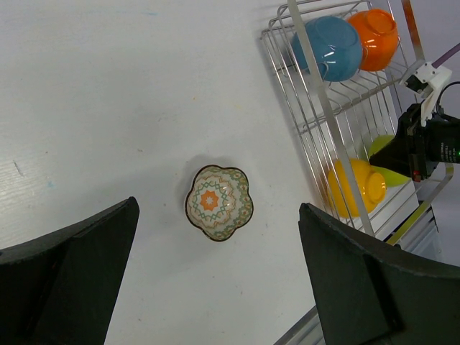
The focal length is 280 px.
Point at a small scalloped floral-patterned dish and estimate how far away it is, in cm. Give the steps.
Position in the image: (219, 208)
Endpoints: (207, 236), (235, 167)
Apparent size = sqrt((235 - 207)**2 + (236 - 167)**2) = 74 px
True size ~ 9.7 cm
Distance from the camera = focal length * true size / apparent size = 280 * 9.7 / 74 = 36.7 cm
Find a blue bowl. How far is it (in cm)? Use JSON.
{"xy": [334, 39], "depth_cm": 41.0}
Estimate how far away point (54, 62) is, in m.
0.306
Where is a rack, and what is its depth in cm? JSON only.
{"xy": [364, 109], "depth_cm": 59.7}
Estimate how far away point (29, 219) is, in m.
0.288
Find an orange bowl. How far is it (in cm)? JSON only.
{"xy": [374, 25], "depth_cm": 46.4}
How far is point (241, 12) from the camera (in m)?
0.440
